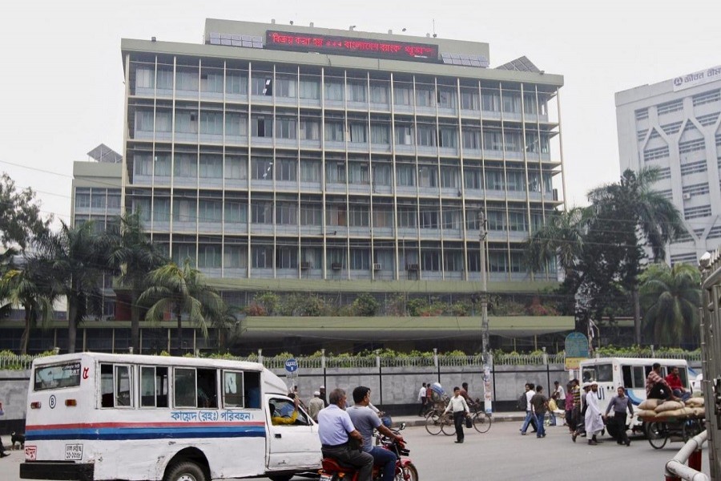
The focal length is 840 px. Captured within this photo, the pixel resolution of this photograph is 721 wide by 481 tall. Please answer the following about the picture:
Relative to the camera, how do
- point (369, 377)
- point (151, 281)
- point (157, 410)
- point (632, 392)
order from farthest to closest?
point (151, 281), point (369, 377), point (632, 392), point (157, 410)

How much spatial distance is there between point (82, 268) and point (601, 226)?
31.7 meters

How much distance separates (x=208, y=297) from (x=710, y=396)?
1516 inches

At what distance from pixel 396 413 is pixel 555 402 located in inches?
319

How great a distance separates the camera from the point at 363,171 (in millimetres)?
61344

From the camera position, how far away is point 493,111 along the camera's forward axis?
211 feet

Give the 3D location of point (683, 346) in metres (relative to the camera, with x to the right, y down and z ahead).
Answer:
(24.89, 8.17, 64.44)

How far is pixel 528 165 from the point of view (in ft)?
211

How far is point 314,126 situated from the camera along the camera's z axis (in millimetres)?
60938

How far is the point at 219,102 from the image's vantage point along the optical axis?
193 feet

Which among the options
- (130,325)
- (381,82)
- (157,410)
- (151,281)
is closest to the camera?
(157,410)

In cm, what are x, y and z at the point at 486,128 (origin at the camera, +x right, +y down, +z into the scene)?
(969, -858, 6425)

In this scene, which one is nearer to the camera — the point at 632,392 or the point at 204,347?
the point at 632,392

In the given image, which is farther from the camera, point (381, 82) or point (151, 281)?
point (381, 82)

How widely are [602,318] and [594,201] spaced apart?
810cm

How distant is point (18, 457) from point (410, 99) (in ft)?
154

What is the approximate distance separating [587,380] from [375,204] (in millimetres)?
37477

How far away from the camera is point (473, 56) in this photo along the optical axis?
68.6 meters

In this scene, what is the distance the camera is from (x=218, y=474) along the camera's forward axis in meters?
12.5

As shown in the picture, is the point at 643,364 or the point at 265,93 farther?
the point at 265,93

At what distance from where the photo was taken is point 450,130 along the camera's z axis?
209 feet

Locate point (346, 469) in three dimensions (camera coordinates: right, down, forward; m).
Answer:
(-0.17, 2.70, 9.87)

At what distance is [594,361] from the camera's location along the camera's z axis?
80.9 feet
